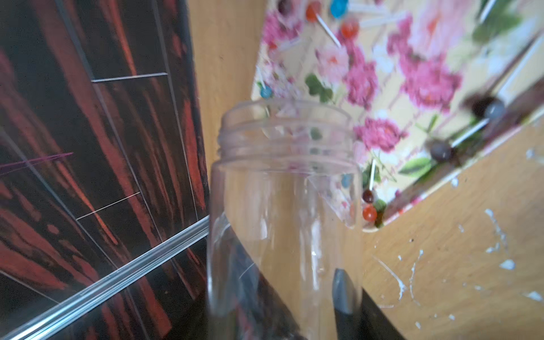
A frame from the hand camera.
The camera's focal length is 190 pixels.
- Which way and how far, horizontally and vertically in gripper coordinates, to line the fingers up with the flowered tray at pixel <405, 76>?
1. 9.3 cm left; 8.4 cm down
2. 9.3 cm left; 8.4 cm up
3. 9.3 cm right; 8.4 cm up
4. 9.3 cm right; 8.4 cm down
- 3.
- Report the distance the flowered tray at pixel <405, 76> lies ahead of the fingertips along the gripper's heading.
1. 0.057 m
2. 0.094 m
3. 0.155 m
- 2.
